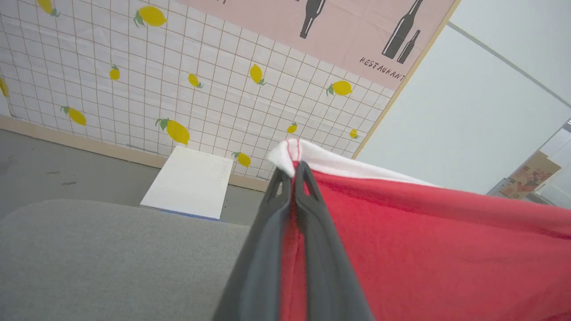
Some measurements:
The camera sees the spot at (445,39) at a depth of 32.1 inches.
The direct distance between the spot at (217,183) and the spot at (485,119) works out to 51.3 inches.
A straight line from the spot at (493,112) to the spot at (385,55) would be 31.3 inches long.
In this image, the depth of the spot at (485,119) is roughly 41.3 inches.
